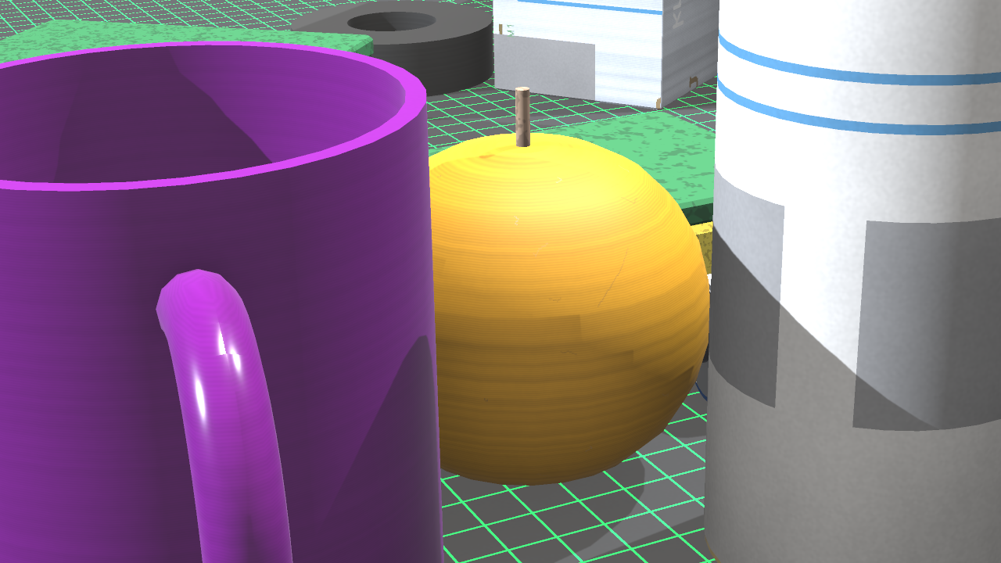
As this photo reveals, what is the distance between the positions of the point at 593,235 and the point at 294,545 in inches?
3.06

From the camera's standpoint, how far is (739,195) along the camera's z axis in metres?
0.24

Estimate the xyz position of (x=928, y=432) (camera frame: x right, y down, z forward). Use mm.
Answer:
(62, 22, 232)

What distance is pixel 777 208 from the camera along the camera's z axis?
0.23 meters

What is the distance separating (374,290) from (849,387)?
0.07 metres

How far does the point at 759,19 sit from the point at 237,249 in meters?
0.08

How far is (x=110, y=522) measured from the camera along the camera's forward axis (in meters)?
0.21

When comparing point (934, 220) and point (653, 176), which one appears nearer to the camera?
point (934, 220)

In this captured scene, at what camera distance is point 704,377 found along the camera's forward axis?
32.5 cm

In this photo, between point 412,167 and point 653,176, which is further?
point 653,176

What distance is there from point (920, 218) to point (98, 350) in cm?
11.0

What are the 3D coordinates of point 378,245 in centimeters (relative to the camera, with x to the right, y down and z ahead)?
(-1.6, -0.5, 21.5)

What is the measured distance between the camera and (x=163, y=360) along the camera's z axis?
20.2cm

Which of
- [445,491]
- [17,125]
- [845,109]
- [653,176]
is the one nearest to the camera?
[845,109]

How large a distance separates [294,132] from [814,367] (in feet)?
0.30

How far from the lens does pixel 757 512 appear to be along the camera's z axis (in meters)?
0.25

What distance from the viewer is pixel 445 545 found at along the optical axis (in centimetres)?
27.6

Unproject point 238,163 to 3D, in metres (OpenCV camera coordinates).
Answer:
(-0.044, -0.020, 0.270)

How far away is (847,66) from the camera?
215mm

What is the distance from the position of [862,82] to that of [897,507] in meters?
0.06

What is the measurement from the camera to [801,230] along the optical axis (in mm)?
227

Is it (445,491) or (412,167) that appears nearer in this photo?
(412,167)

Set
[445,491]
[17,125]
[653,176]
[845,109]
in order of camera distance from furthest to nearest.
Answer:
[653,176] → [445,491] → [17,125] → [845,109]
